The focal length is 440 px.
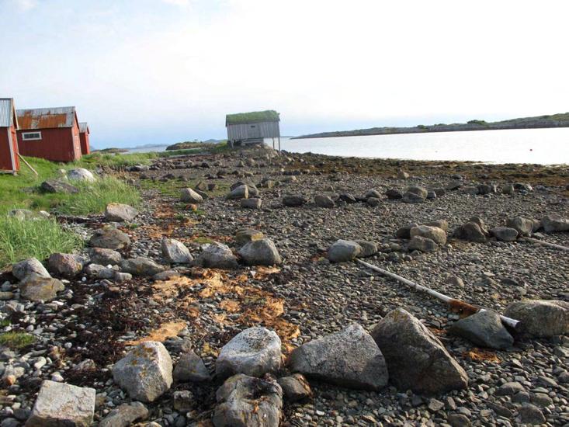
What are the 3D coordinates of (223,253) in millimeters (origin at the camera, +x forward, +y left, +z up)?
(7930, 1110, -724)

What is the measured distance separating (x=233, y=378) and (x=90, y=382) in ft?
4.70

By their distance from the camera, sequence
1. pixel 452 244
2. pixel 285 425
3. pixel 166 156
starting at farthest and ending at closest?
pixel 166 156, pixel 452 244, pixel 285 425

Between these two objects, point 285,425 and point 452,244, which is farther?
point 452,244

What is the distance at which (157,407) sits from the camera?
154 inches

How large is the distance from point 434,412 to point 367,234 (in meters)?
6.92

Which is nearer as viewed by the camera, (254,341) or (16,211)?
(254,341)

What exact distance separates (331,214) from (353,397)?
9256mm

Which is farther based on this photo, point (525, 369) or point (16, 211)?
point (16, 211)

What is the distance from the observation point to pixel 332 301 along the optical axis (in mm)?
6535

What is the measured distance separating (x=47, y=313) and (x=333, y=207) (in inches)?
397

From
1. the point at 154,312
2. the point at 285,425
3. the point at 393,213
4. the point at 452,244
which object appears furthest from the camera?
the point at 393,213

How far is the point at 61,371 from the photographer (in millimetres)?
4395

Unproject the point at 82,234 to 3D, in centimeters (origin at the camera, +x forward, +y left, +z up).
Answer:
(948, 437, -44)

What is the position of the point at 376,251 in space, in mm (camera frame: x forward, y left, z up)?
(8930, -1883, -767)

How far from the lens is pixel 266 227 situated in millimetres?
11570

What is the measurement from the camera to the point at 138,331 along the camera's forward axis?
5312 mm

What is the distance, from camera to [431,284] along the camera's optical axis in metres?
7.27

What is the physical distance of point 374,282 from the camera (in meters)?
7.34

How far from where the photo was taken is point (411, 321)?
187 inches

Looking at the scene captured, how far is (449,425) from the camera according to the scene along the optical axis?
152 inches

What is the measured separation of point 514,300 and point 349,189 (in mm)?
13271

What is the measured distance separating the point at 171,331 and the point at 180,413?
62.9 inches
